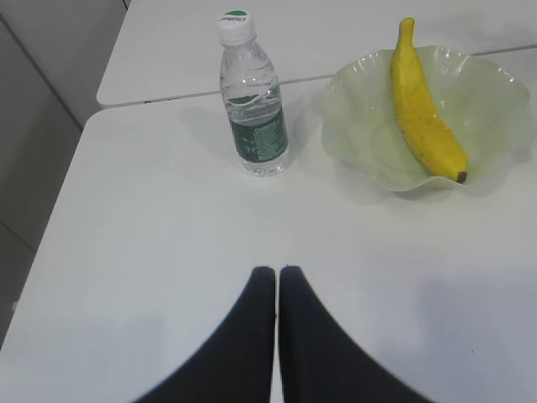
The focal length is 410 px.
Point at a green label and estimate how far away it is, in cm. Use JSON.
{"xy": [262, 143], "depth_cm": 41.9}
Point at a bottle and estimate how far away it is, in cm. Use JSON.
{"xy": [248, 79], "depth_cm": 37.5}
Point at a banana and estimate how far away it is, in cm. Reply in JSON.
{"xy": [431, 140], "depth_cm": 41.2}
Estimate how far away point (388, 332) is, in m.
0.338
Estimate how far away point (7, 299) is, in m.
1.095
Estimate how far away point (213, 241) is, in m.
0.422
